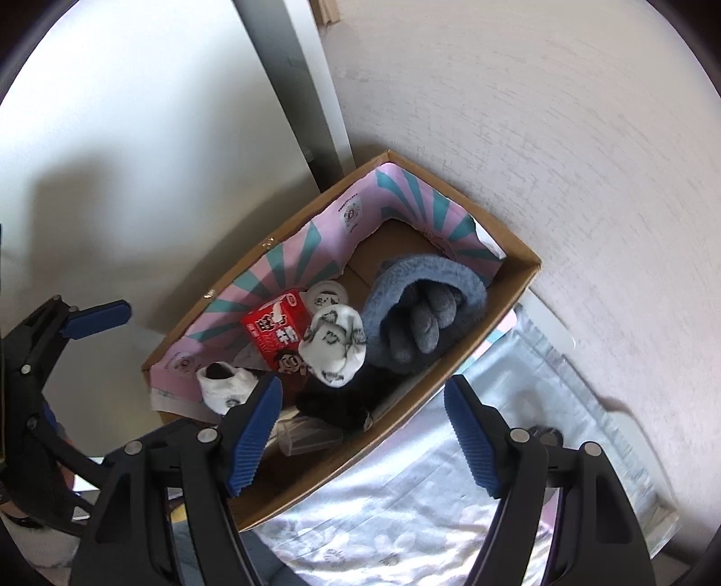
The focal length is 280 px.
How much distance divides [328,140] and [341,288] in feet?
0.48

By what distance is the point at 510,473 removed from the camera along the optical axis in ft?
0.19

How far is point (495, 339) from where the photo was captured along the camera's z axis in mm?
252

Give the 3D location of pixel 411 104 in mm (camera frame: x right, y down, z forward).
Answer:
(39, -148, 168)

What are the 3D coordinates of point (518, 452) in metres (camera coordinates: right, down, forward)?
(0.046, 0.043, 0.061)

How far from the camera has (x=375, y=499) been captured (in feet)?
0.77

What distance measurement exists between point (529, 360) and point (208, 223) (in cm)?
33.6

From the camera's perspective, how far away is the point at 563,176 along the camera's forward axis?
0.12m

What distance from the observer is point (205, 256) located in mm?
231

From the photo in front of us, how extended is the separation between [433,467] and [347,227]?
254 millimetres

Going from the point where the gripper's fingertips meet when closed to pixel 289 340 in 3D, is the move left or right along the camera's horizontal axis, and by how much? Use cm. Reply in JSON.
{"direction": "left", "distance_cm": 5.9}

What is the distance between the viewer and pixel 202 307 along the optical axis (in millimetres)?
208

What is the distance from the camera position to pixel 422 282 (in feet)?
0.60

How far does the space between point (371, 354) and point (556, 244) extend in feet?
0.53

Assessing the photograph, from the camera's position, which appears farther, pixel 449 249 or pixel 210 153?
pixel 449 249

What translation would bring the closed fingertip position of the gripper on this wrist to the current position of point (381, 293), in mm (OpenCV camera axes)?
(14, -42, 50)

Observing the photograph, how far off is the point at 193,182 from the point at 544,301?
1.049 ft

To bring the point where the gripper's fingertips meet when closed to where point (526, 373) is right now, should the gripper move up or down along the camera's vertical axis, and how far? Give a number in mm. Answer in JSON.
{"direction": "down", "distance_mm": 37}

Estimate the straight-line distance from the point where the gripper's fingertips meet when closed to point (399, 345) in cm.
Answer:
5.9

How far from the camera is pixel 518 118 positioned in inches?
4.64

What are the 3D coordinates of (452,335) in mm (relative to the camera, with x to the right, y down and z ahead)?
(64, 24, 182)

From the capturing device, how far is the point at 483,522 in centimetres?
19.4

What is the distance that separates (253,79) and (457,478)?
0.39 meters

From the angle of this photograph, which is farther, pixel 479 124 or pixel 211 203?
pixel 211 203
